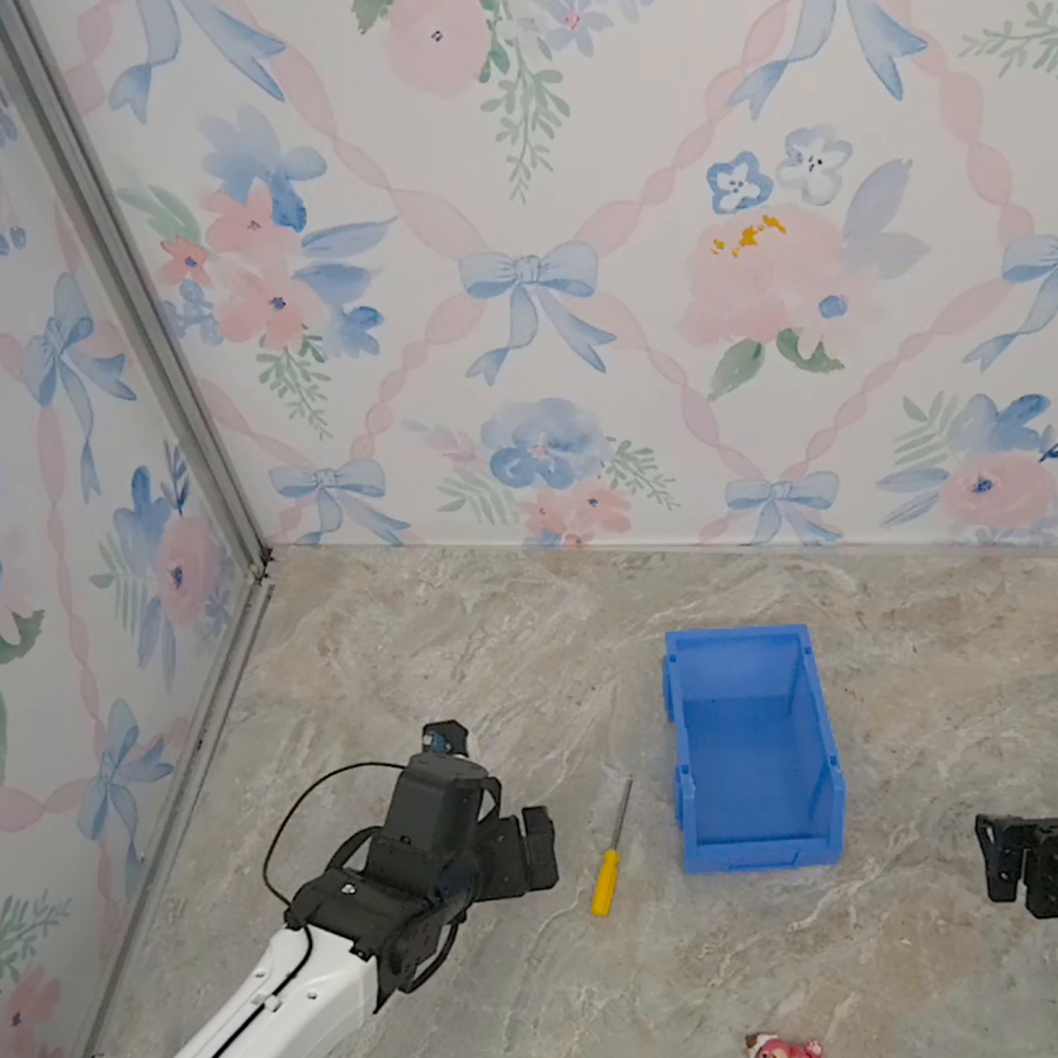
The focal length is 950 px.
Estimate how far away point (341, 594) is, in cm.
118.9
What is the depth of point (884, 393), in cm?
108.2
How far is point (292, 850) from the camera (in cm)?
96.5
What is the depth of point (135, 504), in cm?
100.1
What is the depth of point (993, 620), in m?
1.159
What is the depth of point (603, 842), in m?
0.973
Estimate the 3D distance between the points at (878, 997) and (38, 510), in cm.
88.0
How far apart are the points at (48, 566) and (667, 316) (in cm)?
64.9
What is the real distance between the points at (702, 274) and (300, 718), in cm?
65.1
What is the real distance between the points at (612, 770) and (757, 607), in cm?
29.2
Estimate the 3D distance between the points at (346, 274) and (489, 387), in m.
0.186
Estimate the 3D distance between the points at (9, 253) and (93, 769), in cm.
46.9
